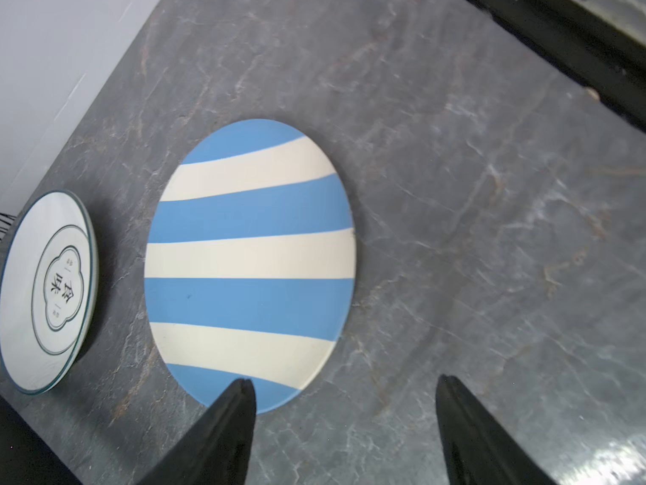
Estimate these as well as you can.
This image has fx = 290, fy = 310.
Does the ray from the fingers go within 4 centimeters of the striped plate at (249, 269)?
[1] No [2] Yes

1

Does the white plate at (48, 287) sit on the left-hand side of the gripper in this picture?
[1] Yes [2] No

1

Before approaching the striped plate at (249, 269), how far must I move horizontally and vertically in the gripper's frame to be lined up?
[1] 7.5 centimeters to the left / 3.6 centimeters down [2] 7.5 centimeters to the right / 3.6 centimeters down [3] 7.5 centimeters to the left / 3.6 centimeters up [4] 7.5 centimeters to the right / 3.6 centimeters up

1

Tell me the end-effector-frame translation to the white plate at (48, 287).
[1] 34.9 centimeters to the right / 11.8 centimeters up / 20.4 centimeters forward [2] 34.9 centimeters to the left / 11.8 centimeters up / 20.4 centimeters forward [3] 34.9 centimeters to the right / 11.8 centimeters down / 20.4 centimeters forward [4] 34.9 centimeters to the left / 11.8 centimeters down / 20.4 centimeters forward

4

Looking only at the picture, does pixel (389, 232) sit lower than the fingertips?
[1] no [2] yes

1

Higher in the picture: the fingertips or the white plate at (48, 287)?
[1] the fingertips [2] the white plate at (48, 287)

2

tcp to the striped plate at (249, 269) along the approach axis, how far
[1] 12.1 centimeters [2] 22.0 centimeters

1

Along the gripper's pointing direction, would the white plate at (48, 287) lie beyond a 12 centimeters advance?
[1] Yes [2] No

1

